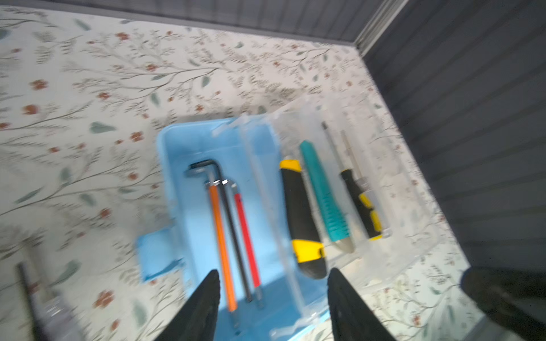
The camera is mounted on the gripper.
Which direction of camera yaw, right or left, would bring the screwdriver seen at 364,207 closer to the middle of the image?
Right
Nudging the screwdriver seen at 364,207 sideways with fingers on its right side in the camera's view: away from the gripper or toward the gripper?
Toward the gripper
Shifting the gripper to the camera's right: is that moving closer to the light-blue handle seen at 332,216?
Yes
